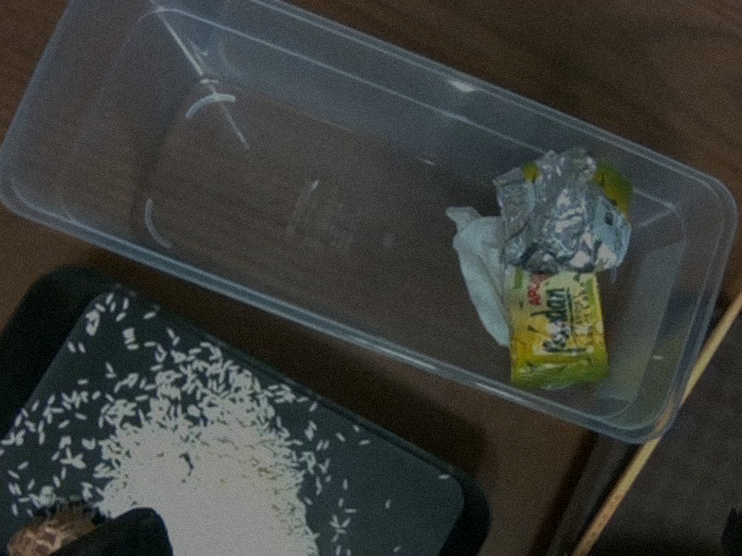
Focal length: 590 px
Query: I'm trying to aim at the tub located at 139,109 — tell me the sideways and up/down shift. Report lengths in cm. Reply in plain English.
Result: Aiming the tool tip at the tub located at 139,109 without moving forward requires 17.0 centimetres left and 3.9 centimetres up.
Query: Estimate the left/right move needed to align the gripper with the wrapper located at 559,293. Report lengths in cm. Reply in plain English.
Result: The left/right gap between the gripper fingers and the wrapper located at 559,293 measures 6.1 centimetres right.
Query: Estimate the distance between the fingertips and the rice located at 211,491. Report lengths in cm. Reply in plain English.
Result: The Euclidean distance from the gripper fingertips to the rice located at 211,491 is 28.2 centimetres.
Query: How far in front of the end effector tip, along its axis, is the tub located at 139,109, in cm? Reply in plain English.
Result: To be level with the tub located at 139,109, the gripper must still advance 27.0 centimetres.
